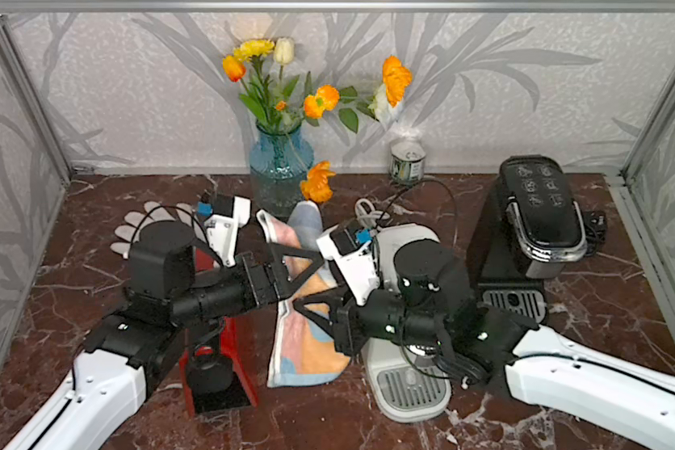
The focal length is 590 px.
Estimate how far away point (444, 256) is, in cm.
60.1
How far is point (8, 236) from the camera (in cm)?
107.7
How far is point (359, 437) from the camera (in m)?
0.89
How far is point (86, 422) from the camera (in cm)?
50.1
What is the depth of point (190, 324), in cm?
66.1
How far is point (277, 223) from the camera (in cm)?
73.9
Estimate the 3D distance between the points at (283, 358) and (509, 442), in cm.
38.9
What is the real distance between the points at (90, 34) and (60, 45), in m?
0.06
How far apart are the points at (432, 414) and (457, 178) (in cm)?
51.6
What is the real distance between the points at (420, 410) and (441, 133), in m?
0.57
